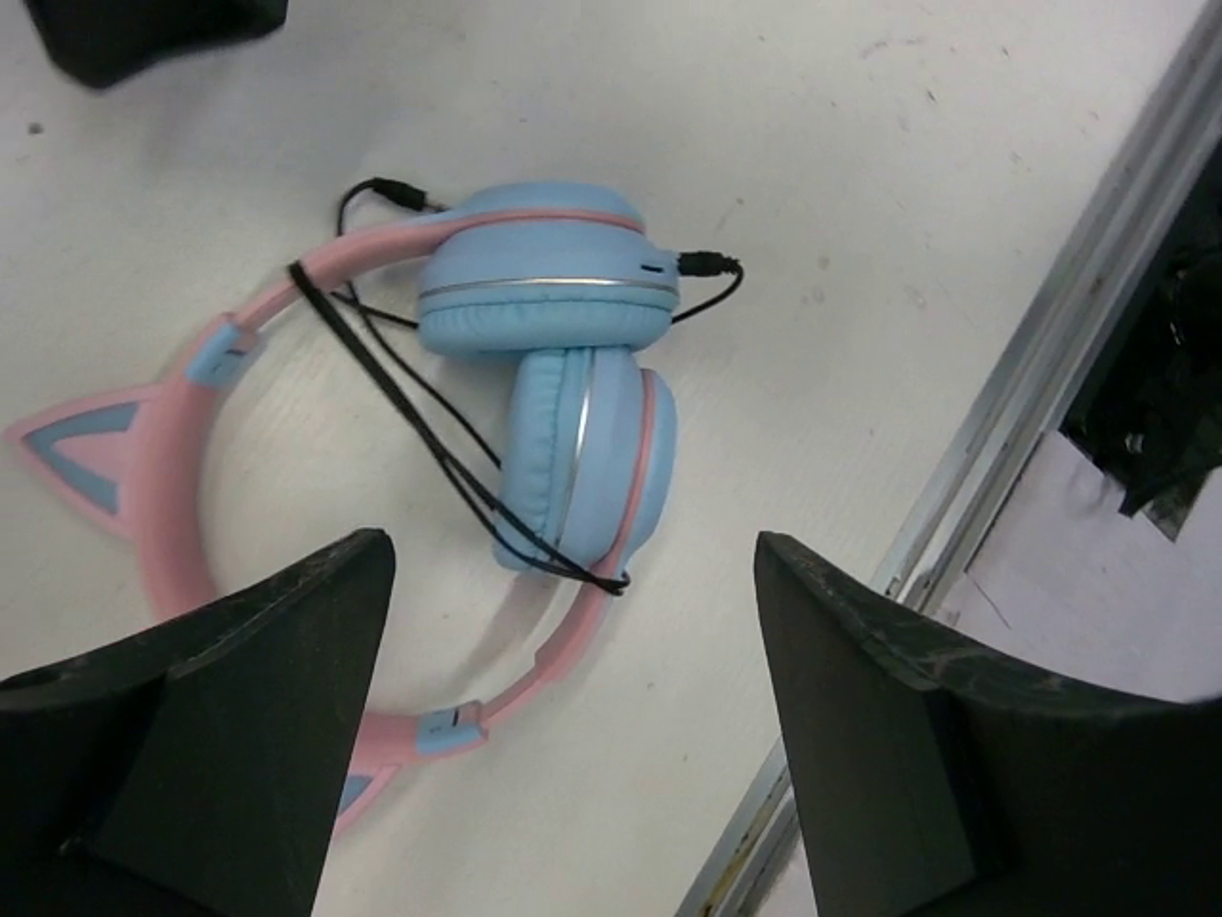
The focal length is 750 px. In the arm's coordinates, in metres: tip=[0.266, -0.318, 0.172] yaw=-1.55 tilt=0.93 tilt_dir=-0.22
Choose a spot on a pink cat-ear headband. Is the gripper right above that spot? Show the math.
Pink cat-ear headband: pixel (545, 272)
Where the gripper would land: (491, 520)
Error right in the image ≈ 0.013 m
Error up in the image ≈ 0.076 m
Image right, in the arm's axes = (cos(yaw), sin(yaw)) = (cos(-1.55), sin(-1.55)) = (0.021, -1.000)
Image up, in the arm's axes = (-sin(yaw), cos(yaw)) = (1.000, 0.021)
Move = error right · image right + error up · image up = 0.013 · (0.021, -1.000) + 0.076 · (1.000, 0.021) = (0.076, -0.011) m
New position = tip + move = (0.266, -0.318) + (0.076, -0.011) = (0.342, -0.329) m
Length of the move = √(0.076² + (-0.011)²) = 0.077 m
Lined up (within 0.02 m)? 0.077 ≥ 0.02, so no
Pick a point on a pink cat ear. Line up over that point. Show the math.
Pink cat ear: pixel (79, 444)
Where the gripper would land: (491, 520)
Error right in the image ≈ -0.135 m
Error up in the image ≈ 0.026 m
Image right, in the arm's axes = (cos(yaw), sin(yaw)) = (cos(-1.55), sin(-1.55)) = (0.021, -1.000)
Image up, in the arm's axes = (-sin(yaw), cos(yaw)) = (1.000, 0.021)
Move = error right · image right + error up · image up = -0.135 · (0.021, -1.000) + 0.026 · (1.000, 0.021) = (0.023, 0.136) m
New position = tip + move = (0.266, -0.318) + (0.023, 0.136) = (0.289, -0.182) m
Length of the move = √(0.023² + 0.136²) = 0.138 m
Lined up before moving (within 0.02 m)? 0.138 ≥ 0.02, so no
